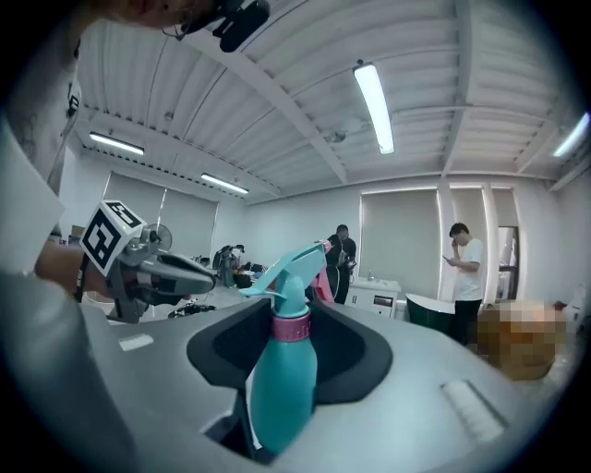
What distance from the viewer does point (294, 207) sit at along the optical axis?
3675mm

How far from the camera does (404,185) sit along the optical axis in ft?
7.27

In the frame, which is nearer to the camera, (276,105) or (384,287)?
(276,105)

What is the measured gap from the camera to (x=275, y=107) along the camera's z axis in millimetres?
1338

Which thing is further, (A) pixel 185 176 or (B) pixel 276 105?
(A) pixel 185 176

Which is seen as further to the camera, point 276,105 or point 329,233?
point 329,233

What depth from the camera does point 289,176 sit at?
121.45 inches

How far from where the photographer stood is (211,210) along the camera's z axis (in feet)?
13.48

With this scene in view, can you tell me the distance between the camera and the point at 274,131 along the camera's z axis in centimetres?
176.0

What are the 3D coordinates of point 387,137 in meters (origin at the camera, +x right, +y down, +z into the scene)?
(1.033, -1.058, 1.203)

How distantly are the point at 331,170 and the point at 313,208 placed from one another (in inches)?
39.52

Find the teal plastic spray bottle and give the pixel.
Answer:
[282, 380]

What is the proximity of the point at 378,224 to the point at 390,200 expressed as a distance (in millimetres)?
526

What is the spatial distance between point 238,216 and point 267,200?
1.27 meters

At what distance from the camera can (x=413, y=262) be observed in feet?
6.61

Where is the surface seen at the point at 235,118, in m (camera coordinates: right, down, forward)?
(-0.798, -1.531, 1.490)

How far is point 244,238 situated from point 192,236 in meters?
1.68

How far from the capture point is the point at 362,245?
8.651ft
